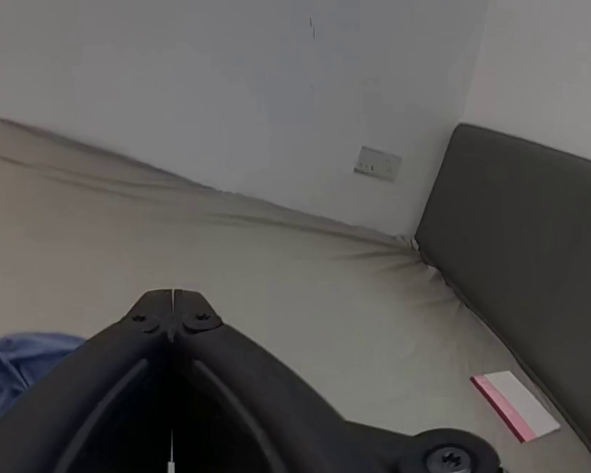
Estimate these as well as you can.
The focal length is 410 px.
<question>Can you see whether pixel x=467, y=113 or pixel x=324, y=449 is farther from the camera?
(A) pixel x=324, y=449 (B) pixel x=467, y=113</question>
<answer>B</answer>
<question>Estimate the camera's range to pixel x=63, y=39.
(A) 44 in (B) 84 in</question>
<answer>A</answer>
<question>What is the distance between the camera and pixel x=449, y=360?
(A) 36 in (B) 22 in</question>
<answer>A</answer>
